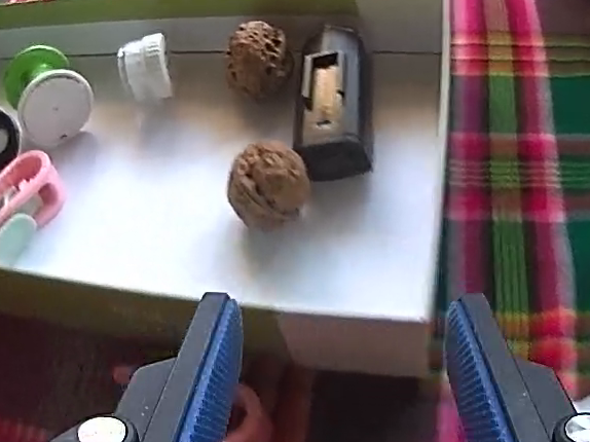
Told to pick the object farther left in the photo, which should the robot choose: the pink clip or the walnut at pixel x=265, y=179?
(1) the pink clip
(2) the walnut
Answer:
1
If I exchange the positions of the walnut and the pink clip, which way does the walnut travel in this photo, right or left?
(1) left
(2) right
Answer:
1
